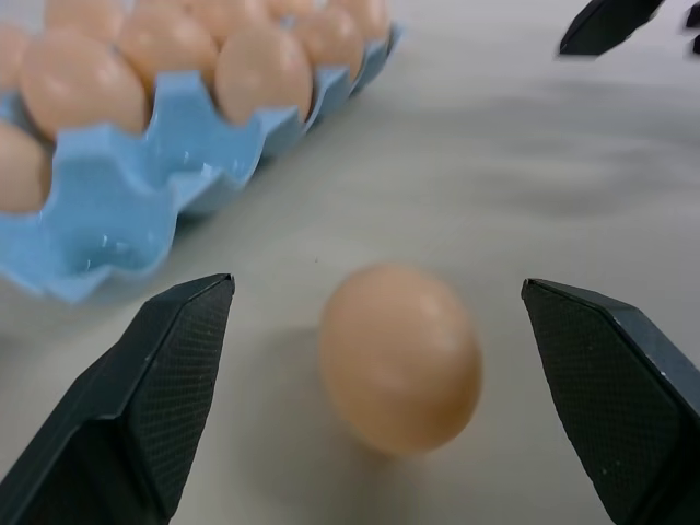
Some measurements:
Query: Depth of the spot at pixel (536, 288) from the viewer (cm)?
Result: 9.8
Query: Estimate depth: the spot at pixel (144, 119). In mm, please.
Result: 173
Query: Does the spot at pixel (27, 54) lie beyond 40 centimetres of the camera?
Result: No
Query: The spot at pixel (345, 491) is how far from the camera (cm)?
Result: 10.3
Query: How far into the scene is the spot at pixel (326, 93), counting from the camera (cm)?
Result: 20.4
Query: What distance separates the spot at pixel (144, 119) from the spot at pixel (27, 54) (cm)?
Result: 4.9
